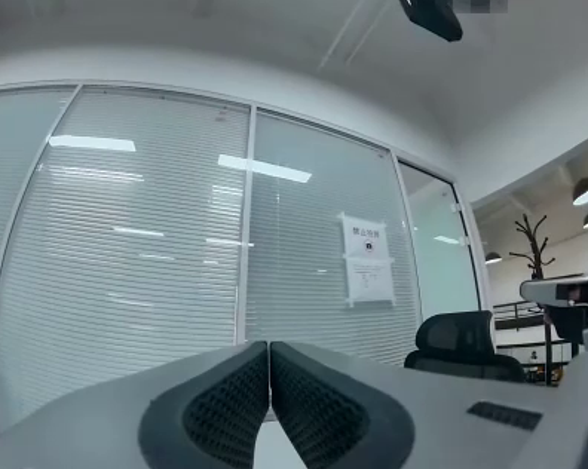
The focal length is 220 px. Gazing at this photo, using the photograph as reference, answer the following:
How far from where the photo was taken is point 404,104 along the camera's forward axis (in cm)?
199.8

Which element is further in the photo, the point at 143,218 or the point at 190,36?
the point at 190,36

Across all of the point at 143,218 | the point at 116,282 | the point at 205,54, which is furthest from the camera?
the point at 205,54

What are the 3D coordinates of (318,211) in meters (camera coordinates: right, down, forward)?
(0.126, -0.118, 1.149)

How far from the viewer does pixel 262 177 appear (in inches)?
42.45

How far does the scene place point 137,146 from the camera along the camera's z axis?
86.4 cm

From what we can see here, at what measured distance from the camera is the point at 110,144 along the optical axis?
0.809m

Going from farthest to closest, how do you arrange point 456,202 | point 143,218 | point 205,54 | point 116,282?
point 456,202, point 205,54, point 143,218, point 116,282

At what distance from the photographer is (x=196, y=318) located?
2.516ft

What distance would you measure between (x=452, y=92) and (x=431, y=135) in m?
0.811

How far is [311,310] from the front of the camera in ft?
3.170

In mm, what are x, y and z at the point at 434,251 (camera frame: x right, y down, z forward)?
(1020, 123, 1514)

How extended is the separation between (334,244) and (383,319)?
0.479m

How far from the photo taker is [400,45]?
1.703 metres

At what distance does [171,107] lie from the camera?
999mm

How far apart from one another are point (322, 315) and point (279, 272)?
279mm

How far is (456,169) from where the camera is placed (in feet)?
6.685

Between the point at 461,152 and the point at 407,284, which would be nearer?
the point at 407,284

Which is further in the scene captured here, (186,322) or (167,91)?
(167,91)

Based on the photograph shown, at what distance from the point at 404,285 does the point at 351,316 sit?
16.98 inches

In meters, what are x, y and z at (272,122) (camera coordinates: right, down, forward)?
(-0.118, -0.660, 1.232)

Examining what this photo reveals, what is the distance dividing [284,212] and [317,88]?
110.9cm

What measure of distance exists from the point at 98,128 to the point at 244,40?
1.306 m
